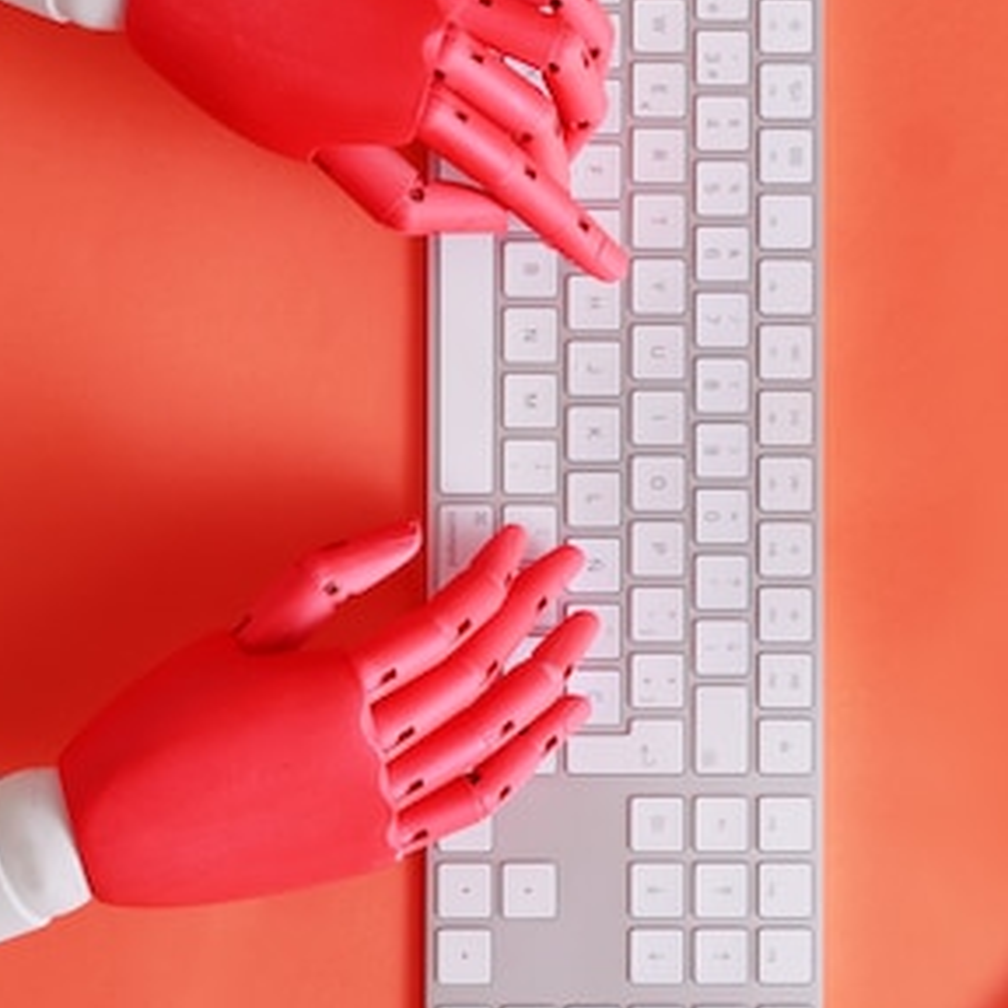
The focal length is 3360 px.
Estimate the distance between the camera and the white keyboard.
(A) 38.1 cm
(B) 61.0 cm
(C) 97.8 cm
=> C
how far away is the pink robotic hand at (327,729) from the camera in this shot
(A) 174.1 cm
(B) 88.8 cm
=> B
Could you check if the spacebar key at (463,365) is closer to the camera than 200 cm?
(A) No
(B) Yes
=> B
